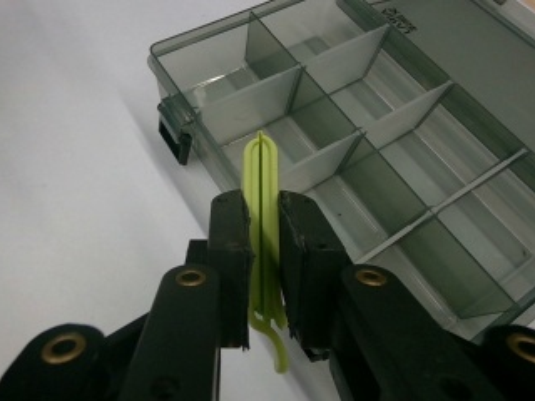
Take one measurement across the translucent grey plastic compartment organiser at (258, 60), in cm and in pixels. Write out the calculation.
True size ≈ 19.6 cm
Opposite edges: (211, 25), (532, 301)
Size in the image = sqrt((532 - 211)^2 + (301 - 25)^2) = 423 px
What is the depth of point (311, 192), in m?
0.201
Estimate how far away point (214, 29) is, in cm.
20.0
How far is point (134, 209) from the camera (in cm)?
19.3
